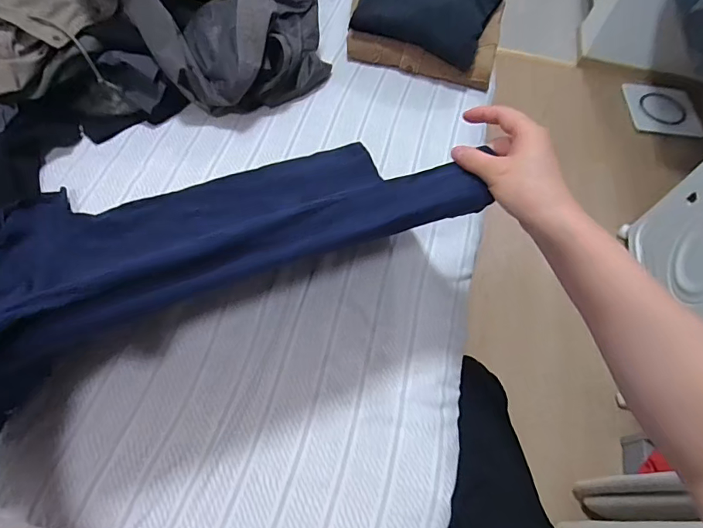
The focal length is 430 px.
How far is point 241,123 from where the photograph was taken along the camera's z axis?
76.2 cm

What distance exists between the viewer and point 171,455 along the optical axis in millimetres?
488

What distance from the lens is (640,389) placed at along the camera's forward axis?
361 mm

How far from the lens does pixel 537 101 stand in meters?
1.964

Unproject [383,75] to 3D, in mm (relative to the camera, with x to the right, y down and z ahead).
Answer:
(61, -372, 870)

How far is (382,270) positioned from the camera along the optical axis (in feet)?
2.092

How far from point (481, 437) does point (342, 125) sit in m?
0.550

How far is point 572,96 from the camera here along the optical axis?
1.889m

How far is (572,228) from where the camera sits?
37.1 centimetres

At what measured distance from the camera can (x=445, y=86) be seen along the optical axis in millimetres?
871

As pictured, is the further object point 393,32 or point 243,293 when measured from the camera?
point 393,32

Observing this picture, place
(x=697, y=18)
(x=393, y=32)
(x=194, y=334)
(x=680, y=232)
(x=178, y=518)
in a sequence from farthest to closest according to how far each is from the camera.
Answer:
(x=697, y=18) > (x=680, y=232) > (x=393, y=32) > (x=194, y=334) > (x=178, y=518)

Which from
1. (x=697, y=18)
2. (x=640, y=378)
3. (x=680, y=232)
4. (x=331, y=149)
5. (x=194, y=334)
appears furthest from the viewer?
(x=697, y=18)

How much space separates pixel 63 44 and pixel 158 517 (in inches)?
26.31

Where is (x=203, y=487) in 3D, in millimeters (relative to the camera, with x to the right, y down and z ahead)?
(-167, 250, 476)

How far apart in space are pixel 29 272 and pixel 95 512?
31.5cm

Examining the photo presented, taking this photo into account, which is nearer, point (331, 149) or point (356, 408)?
point (356, 408)

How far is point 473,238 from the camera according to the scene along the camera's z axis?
27.16 inches

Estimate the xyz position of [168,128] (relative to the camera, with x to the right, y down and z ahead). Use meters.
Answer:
(-0.318, -0.235, 0.743)

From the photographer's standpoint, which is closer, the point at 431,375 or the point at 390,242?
the point at 431,375

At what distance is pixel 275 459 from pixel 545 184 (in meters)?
0.404

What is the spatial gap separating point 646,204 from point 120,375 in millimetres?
1841

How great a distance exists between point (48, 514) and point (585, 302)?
1.954 ft
